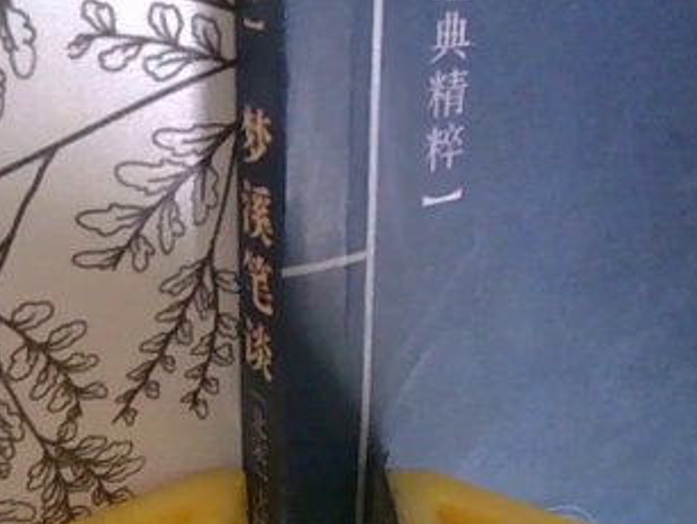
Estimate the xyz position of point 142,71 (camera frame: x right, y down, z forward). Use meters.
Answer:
(-0.017, -0.016, 0.073)

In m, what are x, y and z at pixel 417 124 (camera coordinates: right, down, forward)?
(0.006, -0.013, 0.082)

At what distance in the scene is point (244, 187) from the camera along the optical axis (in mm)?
81

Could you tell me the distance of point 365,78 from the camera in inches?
3.04

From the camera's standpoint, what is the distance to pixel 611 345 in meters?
0.111

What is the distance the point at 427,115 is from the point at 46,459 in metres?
0.047

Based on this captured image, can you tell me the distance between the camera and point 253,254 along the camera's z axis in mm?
83

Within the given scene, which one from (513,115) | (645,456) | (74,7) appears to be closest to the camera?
(74,7)

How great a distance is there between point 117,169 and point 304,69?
0.060 ft

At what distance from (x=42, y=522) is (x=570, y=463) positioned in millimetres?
64

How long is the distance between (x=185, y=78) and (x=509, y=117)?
0.033 metres

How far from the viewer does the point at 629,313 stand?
4.36 inches

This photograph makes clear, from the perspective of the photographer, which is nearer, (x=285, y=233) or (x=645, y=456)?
(x=285, y=233)

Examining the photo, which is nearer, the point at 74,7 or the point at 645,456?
the point at 74,7

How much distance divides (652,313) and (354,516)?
0.046 m

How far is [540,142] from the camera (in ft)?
0.302

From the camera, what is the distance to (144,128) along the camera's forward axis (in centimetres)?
7.5

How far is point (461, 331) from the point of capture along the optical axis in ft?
0.310

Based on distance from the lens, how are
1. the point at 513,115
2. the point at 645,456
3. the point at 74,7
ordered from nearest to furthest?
the point at 74,7 < the point at 513,115 < the point at 645,456

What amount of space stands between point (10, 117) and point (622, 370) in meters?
0.080

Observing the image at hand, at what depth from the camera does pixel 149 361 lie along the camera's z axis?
0.274 feet

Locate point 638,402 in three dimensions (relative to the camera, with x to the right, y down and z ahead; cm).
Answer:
(3.7, 1.8, 11.9)
